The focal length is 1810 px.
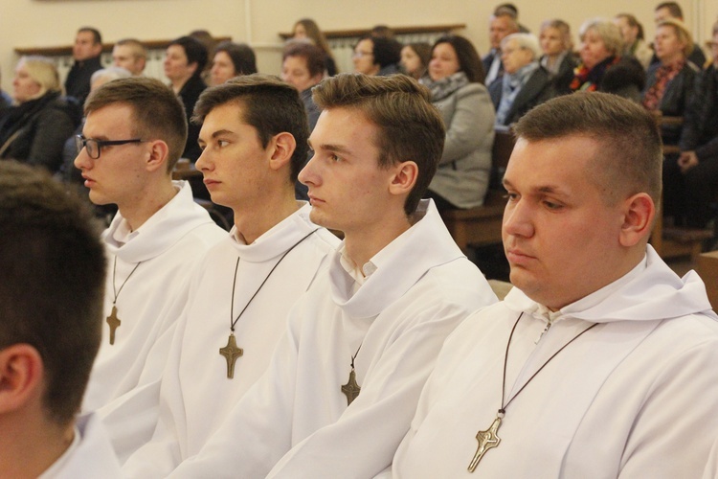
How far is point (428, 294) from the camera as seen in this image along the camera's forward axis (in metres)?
4.64

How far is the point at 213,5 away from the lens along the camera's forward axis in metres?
20.7

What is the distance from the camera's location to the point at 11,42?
64.6 ft

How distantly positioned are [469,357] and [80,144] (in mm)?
3074

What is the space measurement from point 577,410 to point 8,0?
55.1 feet

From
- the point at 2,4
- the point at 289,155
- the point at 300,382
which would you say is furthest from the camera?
the point at 2,4

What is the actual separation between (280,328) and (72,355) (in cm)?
349

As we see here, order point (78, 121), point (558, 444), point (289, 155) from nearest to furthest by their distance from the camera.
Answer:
point (558, 444)
point (289, 155)
point (78, 121)

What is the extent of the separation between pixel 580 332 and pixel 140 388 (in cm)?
251

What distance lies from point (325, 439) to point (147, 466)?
1.23m

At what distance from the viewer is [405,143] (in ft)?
16.6

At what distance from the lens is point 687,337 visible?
11.5ft

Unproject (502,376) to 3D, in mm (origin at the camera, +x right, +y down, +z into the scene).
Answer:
(313, 301, 3965)

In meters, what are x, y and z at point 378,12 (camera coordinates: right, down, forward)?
(0.24, -2.76, 22.07)

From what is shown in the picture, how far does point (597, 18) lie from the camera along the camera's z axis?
14.6 metres

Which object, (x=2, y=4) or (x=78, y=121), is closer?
(x=78, y=121)

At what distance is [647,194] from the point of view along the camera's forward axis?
3749 mm

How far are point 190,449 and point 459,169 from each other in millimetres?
6662

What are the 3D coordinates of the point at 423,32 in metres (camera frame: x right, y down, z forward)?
(0.80, -2.57, 22.42)

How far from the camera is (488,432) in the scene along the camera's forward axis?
381 centimetres

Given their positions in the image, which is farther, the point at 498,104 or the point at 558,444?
the point at 498,104

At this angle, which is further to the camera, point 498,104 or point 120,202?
point 498,104

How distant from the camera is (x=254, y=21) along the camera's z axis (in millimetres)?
21020
